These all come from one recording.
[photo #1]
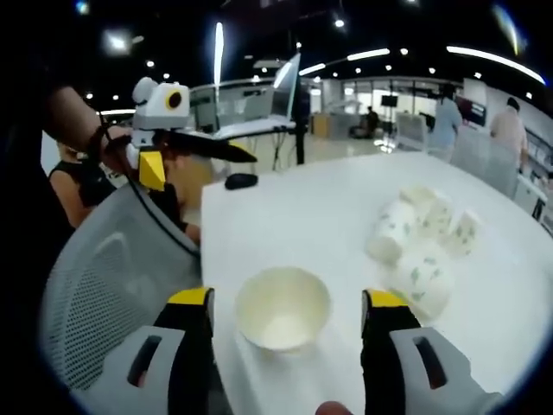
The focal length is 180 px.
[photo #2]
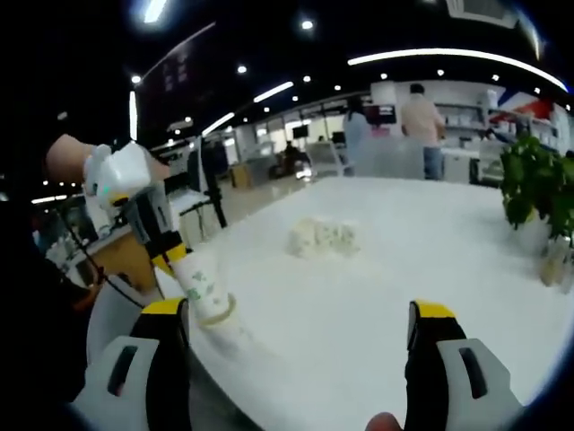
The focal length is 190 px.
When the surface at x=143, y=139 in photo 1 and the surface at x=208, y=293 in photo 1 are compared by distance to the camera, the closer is the surface at x=208, y=293 in photo 1.
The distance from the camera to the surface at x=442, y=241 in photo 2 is 0.397 m.
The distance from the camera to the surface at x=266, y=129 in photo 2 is 5.540 m.
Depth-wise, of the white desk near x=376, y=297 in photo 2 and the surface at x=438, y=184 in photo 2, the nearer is the white desk near x=376, y=297 in photo 2.
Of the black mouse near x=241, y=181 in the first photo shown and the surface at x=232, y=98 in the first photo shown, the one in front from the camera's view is the black mouse near x=241, y=181 in the first photo shown.
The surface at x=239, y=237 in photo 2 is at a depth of 0.664 m.
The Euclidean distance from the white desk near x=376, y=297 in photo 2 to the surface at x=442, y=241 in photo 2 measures 0.269 m.
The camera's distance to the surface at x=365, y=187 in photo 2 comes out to 0.937 m.
